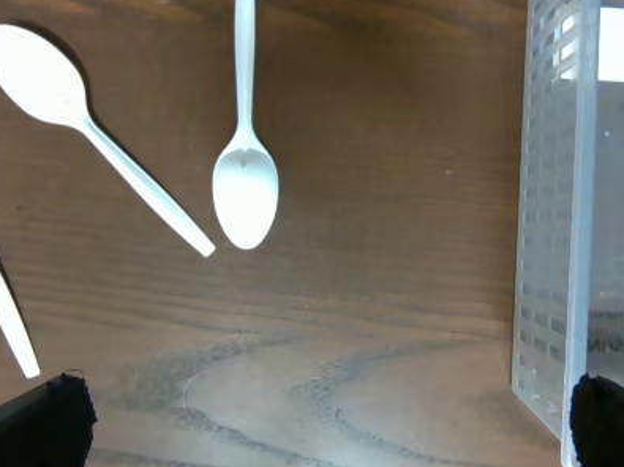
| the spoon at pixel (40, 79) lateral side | left |
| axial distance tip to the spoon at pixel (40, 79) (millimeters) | 222 |
